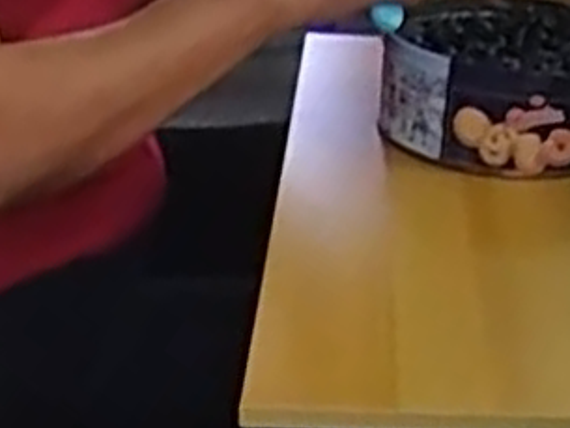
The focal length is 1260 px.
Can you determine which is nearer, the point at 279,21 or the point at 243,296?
the point at 279,21

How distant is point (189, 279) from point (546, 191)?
287 millimetres

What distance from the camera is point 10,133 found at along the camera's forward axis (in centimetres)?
73.6

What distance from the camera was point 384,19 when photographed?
32.41 inches

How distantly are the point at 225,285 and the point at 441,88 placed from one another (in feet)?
0.745

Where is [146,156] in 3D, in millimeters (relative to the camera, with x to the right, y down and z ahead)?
(-114, -48, 1062)

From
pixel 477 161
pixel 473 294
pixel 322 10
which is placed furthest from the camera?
pixel 477 161

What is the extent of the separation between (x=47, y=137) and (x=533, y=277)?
299 millimetres

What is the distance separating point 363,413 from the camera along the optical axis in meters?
0.591

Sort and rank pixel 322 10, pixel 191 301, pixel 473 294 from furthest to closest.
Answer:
pixel 191 301 > pixel 322 10 > pixel 473 294

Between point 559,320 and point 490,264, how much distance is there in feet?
0.301

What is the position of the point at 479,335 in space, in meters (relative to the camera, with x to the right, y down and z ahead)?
(0.105, 0.066, 0.676)

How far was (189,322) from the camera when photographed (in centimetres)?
96.2

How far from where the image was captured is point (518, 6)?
1.030m

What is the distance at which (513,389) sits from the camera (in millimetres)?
617

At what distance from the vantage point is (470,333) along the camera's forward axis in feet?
2.231

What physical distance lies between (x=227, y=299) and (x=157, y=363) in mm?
71

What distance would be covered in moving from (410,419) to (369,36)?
629 mm

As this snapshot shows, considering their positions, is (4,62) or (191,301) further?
(191,301)

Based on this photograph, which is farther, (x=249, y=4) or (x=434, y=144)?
(x=434, y=144)

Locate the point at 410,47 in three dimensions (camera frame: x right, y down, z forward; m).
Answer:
(0.088, -0.117, 0.884)

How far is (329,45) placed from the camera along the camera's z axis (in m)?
1.188

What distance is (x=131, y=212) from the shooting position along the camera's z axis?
1.053 metres
